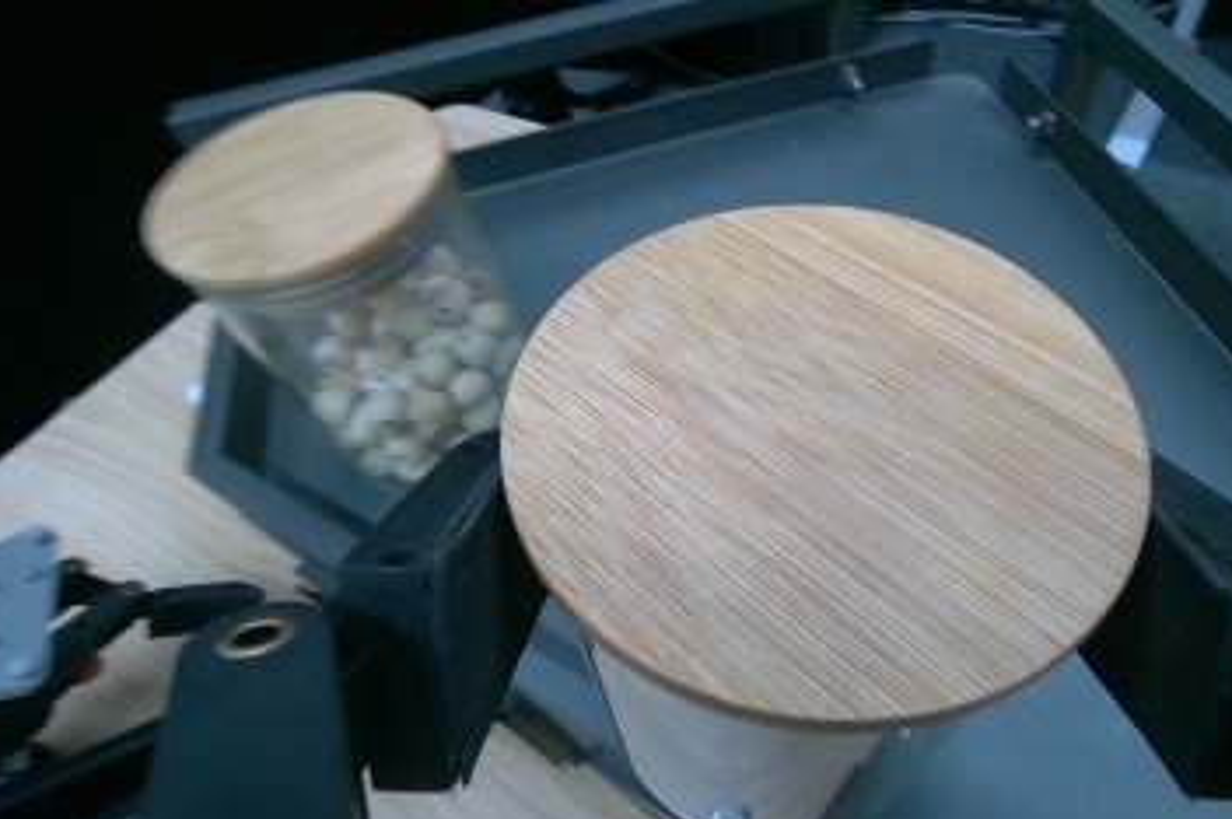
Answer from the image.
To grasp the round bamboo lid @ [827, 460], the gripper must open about 0.06m.
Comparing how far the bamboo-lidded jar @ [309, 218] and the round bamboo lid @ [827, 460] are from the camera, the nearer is the round bamboo lid.
